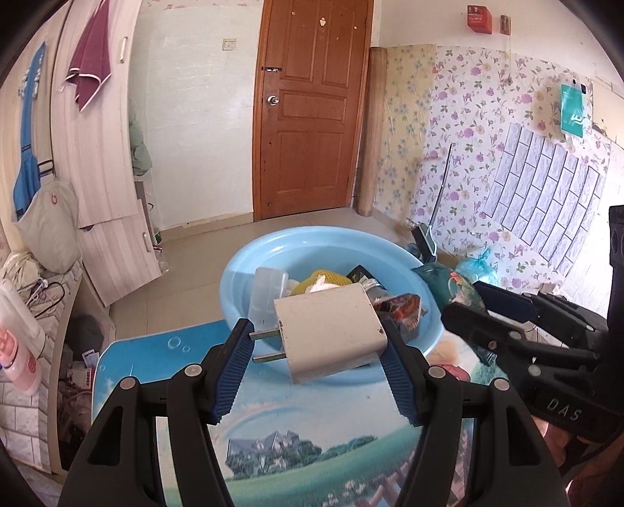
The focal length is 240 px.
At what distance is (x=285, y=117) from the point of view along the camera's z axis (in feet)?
4.64

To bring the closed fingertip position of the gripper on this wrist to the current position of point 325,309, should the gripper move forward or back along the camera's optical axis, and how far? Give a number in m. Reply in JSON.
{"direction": "back", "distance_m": 0.023}

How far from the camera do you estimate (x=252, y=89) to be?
47.01 inches

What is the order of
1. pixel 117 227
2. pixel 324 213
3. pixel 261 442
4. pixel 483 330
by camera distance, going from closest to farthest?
pixel 483 330, pixel 261 442, pixel 117 227, pixel 324 213

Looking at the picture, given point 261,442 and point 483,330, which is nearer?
point 483,330

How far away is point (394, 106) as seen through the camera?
4.786ft

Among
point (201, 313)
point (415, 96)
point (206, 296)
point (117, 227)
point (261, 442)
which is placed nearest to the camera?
point (261, 442)

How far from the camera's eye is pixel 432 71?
3.511 ft

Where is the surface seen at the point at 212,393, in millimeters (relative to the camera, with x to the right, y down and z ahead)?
(-33, 43, 65)

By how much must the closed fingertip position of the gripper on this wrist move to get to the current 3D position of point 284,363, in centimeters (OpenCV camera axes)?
(-2.2, 4.3, 3.9)

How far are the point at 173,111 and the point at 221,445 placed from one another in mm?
1554

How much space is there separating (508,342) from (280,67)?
172.6 cm

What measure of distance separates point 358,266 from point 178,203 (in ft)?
4.76

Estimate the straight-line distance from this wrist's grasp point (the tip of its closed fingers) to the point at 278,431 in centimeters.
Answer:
15.9

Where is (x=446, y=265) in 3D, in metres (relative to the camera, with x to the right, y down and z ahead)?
(0.901, 0.023, 1.450)

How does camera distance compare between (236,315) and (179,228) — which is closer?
(236,315)

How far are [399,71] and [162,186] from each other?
72.87 inches

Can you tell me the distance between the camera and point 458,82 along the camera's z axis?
962 mm

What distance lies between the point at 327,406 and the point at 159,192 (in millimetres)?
1555

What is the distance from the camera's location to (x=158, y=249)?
1.24 meters

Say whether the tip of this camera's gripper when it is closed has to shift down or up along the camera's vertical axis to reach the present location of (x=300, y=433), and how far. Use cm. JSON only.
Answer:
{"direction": "down", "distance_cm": 14.1}

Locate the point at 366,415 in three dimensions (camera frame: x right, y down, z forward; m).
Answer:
(0.057, 0.167, 0.219)

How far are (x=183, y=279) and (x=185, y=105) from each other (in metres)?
1.03

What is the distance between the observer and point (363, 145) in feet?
5.85

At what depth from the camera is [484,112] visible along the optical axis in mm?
911

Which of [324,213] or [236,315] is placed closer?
[236,315]

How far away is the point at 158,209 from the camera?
1.31 m
